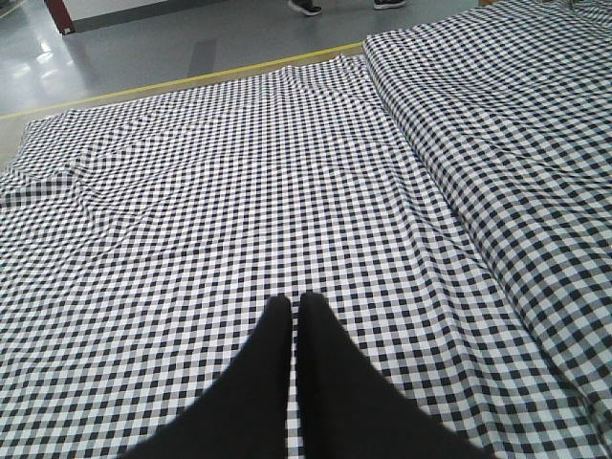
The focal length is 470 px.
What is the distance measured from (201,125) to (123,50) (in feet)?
10.101

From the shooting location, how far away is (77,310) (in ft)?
2.492

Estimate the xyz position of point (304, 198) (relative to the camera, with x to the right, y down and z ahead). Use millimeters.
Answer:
(18, -20, 885)

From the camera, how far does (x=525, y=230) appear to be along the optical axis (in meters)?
0.603

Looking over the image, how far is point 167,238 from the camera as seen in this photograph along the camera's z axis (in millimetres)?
867

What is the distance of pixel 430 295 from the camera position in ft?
2.096

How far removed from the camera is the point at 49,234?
3.123 feet

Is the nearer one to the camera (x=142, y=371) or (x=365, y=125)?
(x=142, y=371)

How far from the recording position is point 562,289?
527 millimetres

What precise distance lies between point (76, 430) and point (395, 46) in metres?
1.069

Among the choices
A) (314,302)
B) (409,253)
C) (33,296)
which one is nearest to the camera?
(314,302)

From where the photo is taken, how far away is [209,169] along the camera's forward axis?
1041 millimetres

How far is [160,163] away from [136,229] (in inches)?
9.64

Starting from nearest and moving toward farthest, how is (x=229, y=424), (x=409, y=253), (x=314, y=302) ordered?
(x=229, y=424)
(x=314, y=302)
(x=409, y=253)

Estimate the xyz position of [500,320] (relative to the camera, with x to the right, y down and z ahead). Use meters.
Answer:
(0.255, 0.139, 0.593)

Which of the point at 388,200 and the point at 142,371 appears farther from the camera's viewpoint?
the point at 388,200

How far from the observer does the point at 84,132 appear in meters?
1.335

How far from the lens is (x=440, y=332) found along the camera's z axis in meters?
0.591

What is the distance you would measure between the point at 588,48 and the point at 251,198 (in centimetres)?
72.4

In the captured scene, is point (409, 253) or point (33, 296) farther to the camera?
point (33, 296)

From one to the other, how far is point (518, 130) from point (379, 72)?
1.538 feet

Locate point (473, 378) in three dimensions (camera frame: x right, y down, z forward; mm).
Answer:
(198, 187, 528)

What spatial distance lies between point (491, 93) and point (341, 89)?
1.369 feet
